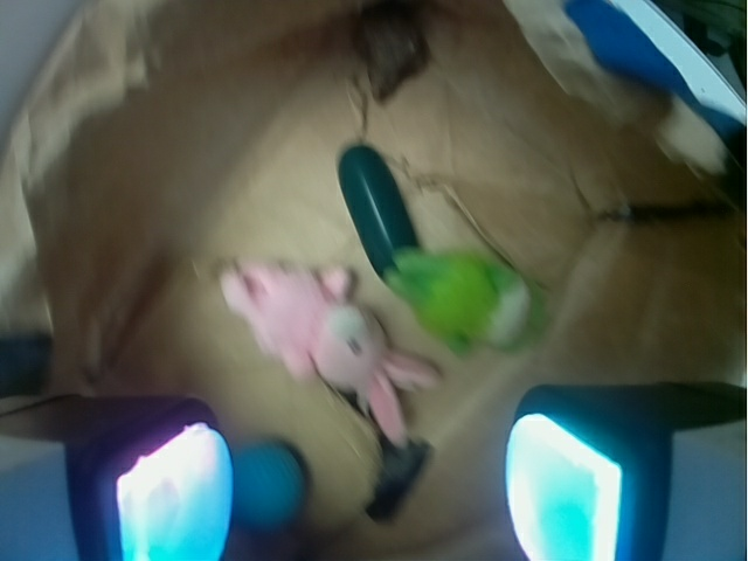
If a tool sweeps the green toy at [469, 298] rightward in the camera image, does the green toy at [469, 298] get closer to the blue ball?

no

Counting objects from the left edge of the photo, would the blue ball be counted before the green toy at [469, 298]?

yes

